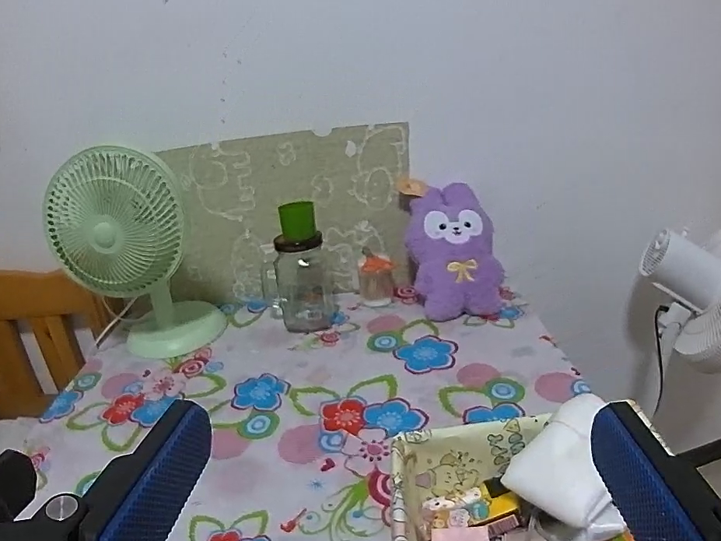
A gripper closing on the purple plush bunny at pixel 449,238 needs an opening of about 12.0 cm.
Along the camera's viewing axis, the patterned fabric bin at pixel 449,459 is 33.8 cm out.
